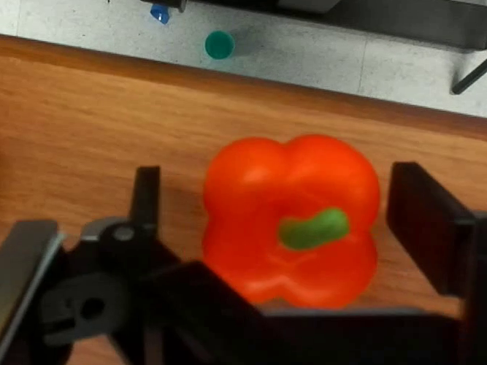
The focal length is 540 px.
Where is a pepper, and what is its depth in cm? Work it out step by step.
Position in the image: (291, 193)
Endpoints: (207, 218), (374, 222)
Span in the image = sqrt((374 - 207)^2 + (222 - 218)^2) = 167 px
Physical span: about 4.8 cm
Depth = focal length * physical span / span in the image = 540 * 4.8 / 167 = 15.5 cm
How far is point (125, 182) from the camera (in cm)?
18.9
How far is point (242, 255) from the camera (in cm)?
15.3
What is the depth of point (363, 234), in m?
0.154
